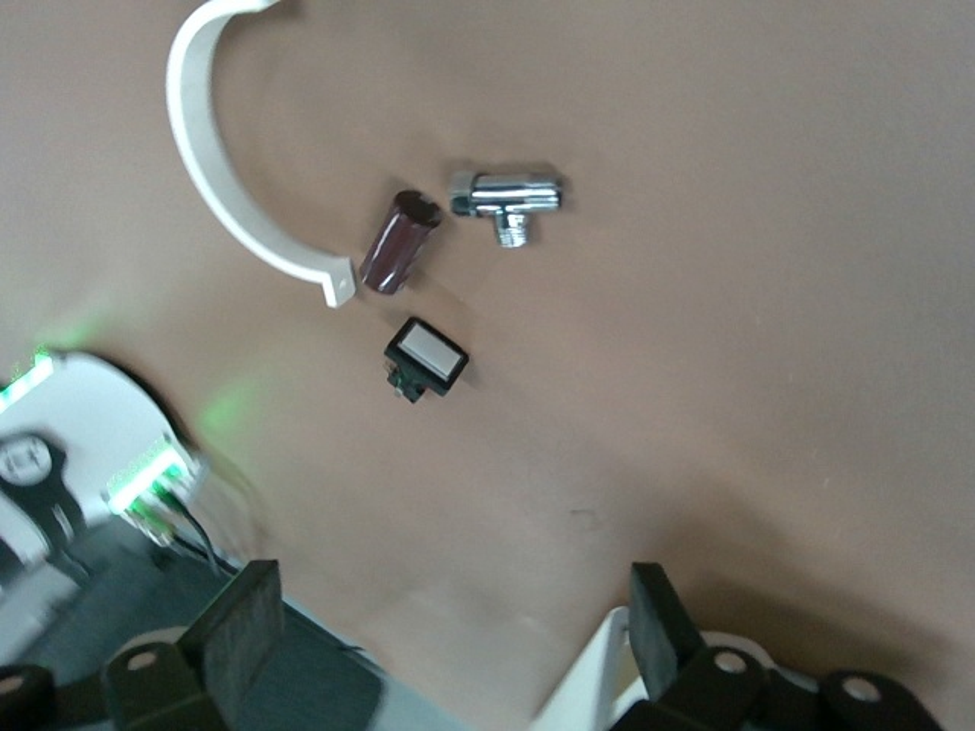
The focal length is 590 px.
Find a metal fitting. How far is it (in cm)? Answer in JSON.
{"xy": [506, 198], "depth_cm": 30.7}
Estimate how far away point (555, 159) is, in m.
0.304
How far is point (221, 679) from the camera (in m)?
0.119
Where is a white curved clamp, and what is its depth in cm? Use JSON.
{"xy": [194, 46], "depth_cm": 32.0}
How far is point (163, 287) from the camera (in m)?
0.481
